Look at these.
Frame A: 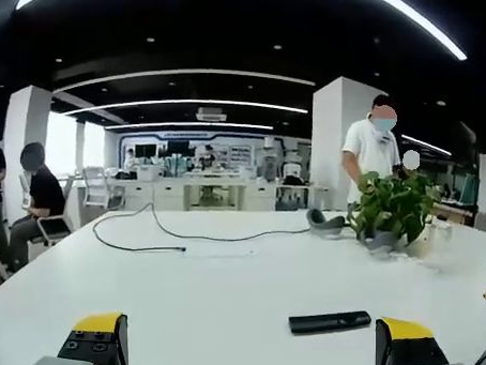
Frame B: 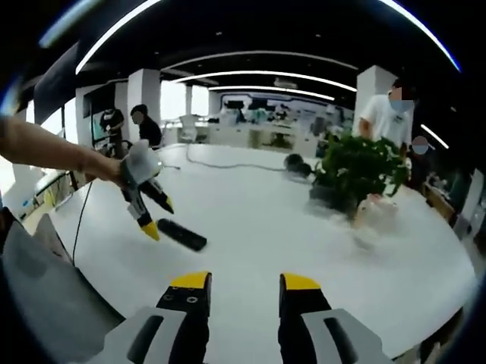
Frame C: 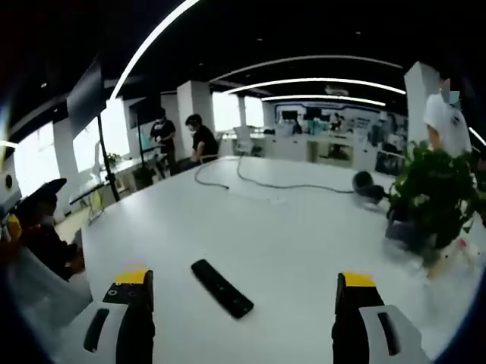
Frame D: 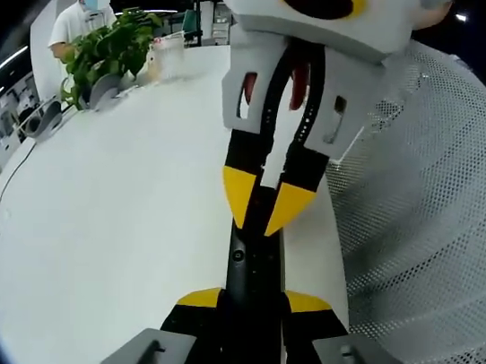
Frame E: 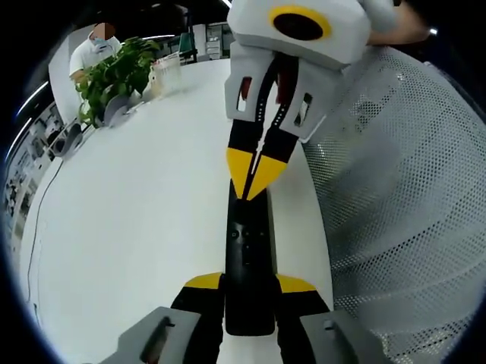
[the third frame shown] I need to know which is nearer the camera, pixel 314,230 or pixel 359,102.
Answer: pixel 314,230
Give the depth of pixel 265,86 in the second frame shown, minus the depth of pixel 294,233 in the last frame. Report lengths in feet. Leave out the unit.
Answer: 14.4
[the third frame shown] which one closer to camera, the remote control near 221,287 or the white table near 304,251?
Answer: remote control
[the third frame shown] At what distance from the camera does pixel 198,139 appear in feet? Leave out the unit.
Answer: 7.0
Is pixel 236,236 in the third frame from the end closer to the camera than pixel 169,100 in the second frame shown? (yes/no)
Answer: Yes.
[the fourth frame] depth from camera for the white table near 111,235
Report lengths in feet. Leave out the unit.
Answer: 0.5
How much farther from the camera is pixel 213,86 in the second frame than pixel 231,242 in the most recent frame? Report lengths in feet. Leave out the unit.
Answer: 15.3
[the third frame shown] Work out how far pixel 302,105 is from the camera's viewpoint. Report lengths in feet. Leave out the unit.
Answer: 15.0
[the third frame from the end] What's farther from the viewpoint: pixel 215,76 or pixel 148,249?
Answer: pixel 215,76
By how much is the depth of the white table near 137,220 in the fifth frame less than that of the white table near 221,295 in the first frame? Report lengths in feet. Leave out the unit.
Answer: 0.8
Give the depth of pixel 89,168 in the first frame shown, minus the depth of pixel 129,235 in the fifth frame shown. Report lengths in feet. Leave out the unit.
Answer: 7.3
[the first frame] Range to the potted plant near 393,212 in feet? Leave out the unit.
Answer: 2.1
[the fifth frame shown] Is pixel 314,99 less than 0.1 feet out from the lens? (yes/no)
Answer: No.
